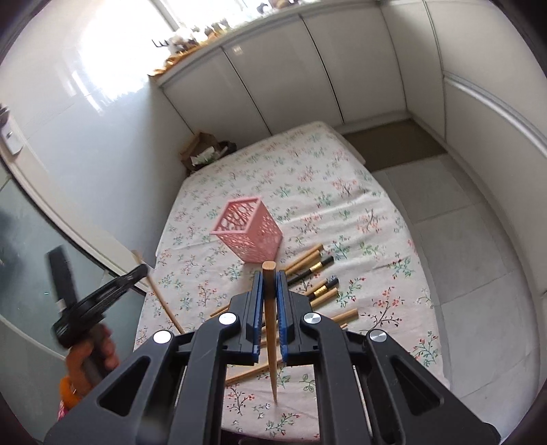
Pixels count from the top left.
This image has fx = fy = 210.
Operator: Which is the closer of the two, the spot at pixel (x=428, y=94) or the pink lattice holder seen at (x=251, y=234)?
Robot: pink lattice holder seen at (x=251, y=234)
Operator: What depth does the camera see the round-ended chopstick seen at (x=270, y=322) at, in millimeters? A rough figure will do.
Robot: 126
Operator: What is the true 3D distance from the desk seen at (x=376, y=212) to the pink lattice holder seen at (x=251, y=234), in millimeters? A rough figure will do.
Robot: 218
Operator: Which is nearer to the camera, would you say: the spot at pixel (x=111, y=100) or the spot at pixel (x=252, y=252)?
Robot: spot at pixel (x=252, y=252)
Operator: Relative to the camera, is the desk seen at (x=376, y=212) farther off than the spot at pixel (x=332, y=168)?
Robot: no
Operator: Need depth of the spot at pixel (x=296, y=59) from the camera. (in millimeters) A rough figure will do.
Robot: 750
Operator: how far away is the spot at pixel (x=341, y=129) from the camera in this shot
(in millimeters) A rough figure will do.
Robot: 1038
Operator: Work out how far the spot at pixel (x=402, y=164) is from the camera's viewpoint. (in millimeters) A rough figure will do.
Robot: 771
